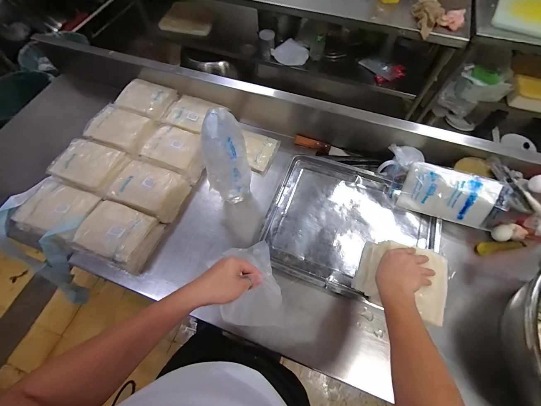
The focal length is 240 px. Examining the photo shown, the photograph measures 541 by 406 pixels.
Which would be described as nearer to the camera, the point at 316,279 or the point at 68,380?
the point at 68,380

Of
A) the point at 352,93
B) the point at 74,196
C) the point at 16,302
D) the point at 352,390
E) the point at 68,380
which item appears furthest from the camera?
the point at 352,93

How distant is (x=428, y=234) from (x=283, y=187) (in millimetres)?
456

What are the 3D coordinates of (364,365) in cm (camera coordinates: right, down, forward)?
(22.3, 38.6, 56.0)

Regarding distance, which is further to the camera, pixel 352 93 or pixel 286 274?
pixel 352 93

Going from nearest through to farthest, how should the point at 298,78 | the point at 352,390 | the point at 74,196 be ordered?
the point at 74,196
the point at 352,390
the point at 298,78

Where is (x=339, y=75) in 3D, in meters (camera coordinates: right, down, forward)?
(0.559, -1.033, 1.912)

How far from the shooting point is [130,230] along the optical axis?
65.3 centimetres

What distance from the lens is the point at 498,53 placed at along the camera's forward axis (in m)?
1.376

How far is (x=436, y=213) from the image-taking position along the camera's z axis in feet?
2.292

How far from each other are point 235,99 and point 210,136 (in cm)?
51.4

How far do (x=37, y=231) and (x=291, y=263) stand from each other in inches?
30.60

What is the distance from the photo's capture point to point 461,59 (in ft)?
4.278

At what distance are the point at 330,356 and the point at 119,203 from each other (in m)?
0.721

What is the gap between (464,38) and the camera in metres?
1.178

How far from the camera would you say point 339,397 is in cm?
125.5

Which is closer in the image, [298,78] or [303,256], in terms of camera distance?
[303,256]

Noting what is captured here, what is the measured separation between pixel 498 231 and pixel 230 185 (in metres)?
0.785

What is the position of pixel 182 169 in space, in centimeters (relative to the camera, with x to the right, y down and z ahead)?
(-28.3, -10.8, 75.4)

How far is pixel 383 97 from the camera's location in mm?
2017

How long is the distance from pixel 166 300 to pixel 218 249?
31.9 cm

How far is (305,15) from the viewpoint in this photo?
1.595 metres

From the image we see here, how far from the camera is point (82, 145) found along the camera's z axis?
0.780m
